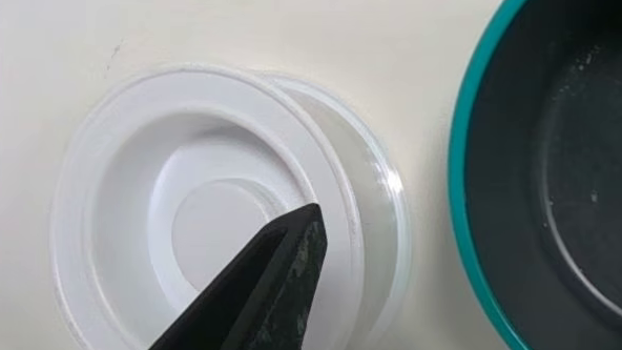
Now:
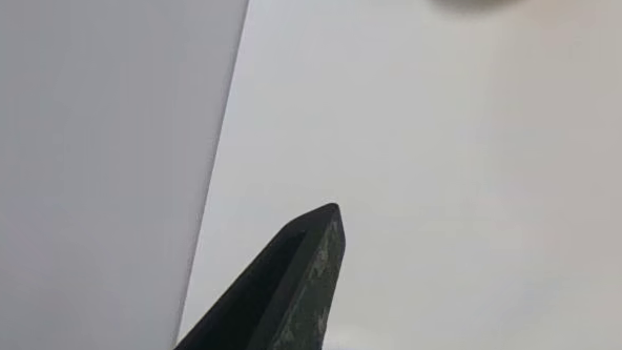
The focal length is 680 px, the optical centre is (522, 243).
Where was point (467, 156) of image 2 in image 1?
out of view
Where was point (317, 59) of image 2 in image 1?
out of view
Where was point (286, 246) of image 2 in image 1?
on the gripper
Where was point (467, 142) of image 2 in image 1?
out of view
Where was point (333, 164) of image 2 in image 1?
out of view
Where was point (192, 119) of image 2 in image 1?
out of view
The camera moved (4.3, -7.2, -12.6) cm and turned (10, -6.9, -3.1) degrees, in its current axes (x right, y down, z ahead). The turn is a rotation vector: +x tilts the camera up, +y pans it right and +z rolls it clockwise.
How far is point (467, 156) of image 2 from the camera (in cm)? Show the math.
Match in image 1: out of view, so can't triangulate
Estimated depth: about 34.0 cm
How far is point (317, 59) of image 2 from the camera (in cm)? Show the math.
Match in image 1: out of view, so can't triangulate
Estimated depth: about 37.6 cm
